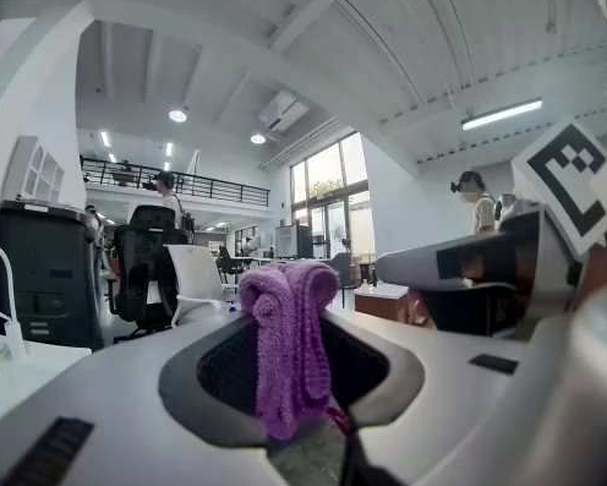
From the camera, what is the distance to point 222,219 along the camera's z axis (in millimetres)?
6542

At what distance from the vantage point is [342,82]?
1510mm

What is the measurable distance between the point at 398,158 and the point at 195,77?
539.5 centimetres

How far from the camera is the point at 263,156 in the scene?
22.822 feet

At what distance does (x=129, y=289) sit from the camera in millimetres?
922

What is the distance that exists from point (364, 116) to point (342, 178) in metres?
3.38

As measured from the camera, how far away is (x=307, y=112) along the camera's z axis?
16.699 ft

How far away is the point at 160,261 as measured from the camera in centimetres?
105.1

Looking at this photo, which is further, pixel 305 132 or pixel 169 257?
pixel 305 132

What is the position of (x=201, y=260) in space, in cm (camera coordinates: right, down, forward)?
(-75.8, 14.4, 126.6)

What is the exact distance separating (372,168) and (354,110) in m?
2.87

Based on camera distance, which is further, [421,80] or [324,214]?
[324,214]

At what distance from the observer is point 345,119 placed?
1.88m

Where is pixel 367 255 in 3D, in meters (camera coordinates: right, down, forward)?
(1.622, 0.326, 4.640)

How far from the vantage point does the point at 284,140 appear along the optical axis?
19.453ft

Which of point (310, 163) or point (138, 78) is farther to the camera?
point (310, 163)

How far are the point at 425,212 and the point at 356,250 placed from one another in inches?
79.22

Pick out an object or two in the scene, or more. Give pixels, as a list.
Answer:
- cloth (286, 338)
